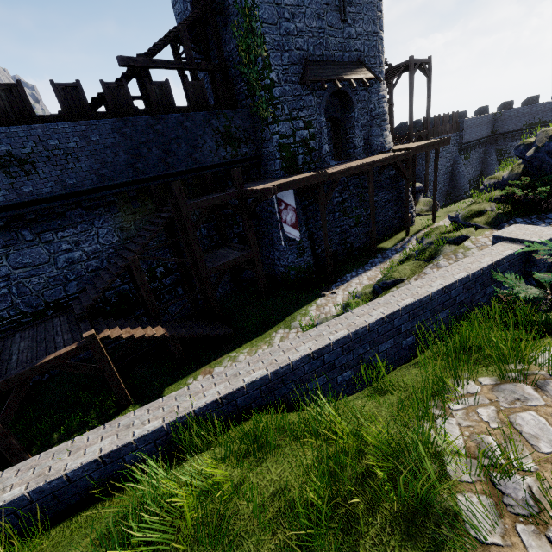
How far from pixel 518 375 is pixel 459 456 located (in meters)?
1.56

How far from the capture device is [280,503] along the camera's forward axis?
2475 millimetres

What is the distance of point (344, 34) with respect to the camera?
16188mm

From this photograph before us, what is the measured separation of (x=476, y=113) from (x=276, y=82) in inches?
1594

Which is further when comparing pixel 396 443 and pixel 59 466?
pixel 59 466

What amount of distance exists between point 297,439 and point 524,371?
2.83m

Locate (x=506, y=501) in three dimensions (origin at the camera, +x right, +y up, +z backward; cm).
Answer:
(181, -177, -217)

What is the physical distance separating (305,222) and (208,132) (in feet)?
23.8

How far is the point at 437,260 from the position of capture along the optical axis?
11.5 m

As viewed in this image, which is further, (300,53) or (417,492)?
(300,53)

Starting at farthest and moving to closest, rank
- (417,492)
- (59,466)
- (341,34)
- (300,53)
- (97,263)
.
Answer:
(341,34), (300,53), (97,263), (59,466), (417,492)

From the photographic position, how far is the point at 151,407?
12.6ft

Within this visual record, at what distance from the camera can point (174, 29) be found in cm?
1414

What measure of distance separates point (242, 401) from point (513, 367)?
353 cm

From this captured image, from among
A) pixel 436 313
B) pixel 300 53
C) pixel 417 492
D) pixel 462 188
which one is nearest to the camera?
pixel 417 492

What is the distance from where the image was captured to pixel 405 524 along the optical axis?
2154 millimetres

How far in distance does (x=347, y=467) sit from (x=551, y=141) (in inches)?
725

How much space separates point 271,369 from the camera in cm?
407

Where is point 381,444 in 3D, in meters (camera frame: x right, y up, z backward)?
(1.01, -1.61, -2.63)

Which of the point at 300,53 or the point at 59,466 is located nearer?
the point at 59,466

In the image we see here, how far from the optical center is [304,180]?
43.3 feet

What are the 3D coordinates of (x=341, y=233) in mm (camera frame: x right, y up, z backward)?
(4346, 2850, -18422)

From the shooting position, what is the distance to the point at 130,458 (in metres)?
3.47
